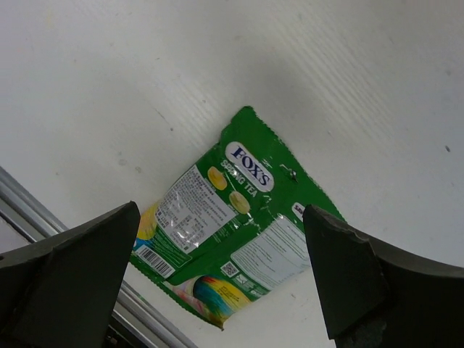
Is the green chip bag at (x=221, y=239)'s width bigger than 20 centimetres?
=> no
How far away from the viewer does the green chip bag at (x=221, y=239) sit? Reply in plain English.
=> The range from the camera to the green chip bag at (x=221, y=239) is 22.1 centimetres.
